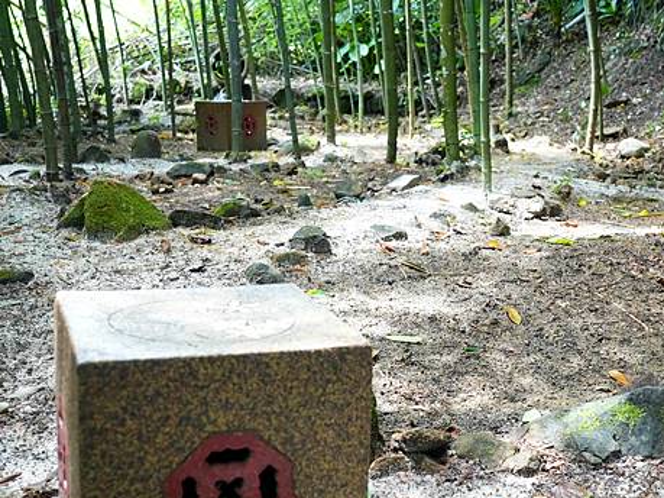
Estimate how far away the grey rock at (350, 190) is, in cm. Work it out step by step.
Edges: (333, 188), (363, 188)
Physical size ~ 18.2 cm
Size in pixels = 363 - 333 = 30 px
Focal length ~ 1000 px
Distance = focal length * physical size / size in pixels = 1000 * 18.2 / 30 = 606.7 cm
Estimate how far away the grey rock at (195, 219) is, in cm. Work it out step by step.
Edges: (167, 217), (221, 219)
Physical size ~ 27.9 cm
Size in pixels = sqrt((221 - 167)**2 + (219 - 217)**2) = 54 px
Distance = focal length * physical size / size in pixels = 1000 * 27.9 / 54 = 516.7 cm
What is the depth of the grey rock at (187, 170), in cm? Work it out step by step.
Edges: (166, 171), (214, 167)
Physical size ~ 32.5 cm
Size in pixels = sqrt((214 - 166)**2 + (171 - 167)**2) = 48 px
Distance = focal length * physical size / size in pixels = 1000 * 32.5 / 48 = 677.1 cm
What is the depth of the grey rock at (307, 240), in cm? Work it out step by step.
Edges: (289, 240), (331, 247)
Physical size ~ 20.1 cm
Size in pixels = sqrt((331 - 289)**2 + (247 - 240)**2) = 43 px
Distance = focal length * physical size / size in pixels = 1000 * 20.1 / 43 = 467.4 cm
